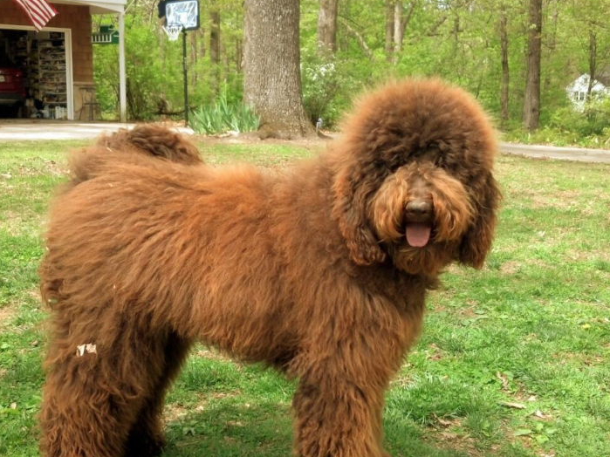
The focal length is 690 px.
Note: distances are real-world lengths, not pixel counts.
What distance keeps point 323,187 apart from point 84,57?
2038 cm

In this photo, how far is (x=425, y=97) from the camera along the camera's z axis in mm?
2992

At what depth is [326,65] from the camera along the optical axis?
710 inches

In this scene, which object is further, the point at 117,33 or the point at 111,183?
the point at 117,33

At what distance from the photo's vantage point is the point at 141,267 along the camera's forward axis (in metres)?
3.14

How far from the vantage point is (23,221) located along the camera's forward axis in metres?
7.47

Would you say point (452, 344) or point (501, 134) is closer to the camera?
point (501, 134)

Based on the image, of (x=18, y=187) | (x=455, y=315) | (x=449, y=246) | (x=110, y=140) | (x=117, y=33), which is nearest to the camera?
(x=449, y=246)

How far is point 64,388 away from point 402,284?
1.65 metres

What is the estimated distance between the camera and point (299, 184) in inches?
127

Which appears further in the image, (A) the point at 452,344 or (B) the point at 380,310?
(A) the point at 452,344

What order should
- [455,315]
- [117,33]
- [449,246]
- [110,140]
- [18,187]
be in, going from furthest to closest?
[117,33] → [18,187] → [455,315] → [110,140] → [449,246]

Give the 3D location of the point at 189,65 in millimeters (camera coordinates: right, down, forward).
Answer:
(-5190, -7331, 31609)

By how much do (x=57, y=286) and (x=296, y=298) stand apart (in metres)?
1.18

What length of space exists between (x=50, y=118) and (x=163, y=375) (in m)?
20.0

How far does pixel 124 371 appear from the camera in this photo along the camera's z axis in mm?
3217

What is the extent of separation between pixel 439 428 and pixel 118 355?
2.03 meters

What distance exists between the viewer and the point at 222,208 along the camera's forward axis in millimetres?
3207

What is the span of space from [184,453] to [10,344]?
1.74 meters

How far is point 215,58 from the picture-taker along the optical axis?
1387 inches

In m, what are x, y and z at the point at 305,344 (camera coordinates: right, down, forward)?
(0.00, 0.51, 3.04)

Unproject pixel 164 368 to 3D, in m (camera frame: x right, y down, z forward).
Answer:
(-0.73, 0.73, 3.59)

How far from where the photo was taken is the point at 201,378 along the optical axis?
4566mm
